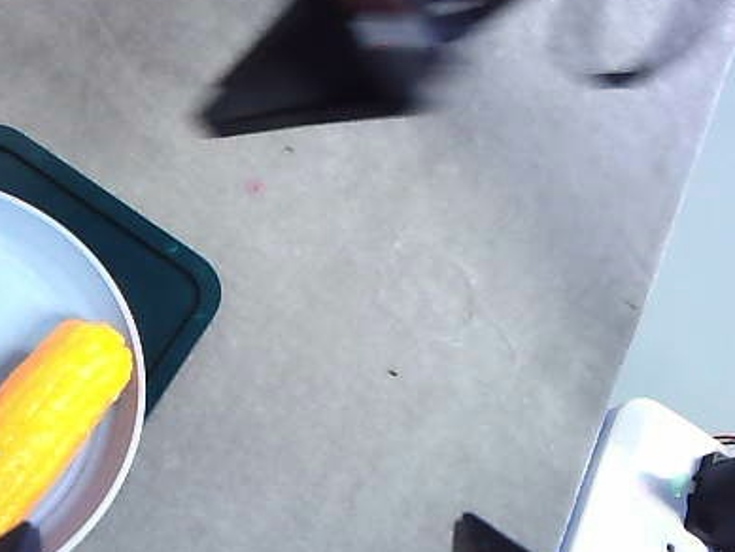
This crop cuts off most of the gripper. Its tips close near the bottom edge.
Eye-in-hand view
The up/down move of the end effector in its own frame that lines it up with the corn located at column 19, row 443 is 10.0 centimetres down.
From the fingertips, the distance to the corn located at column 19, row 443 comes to 26.2 centimetres.
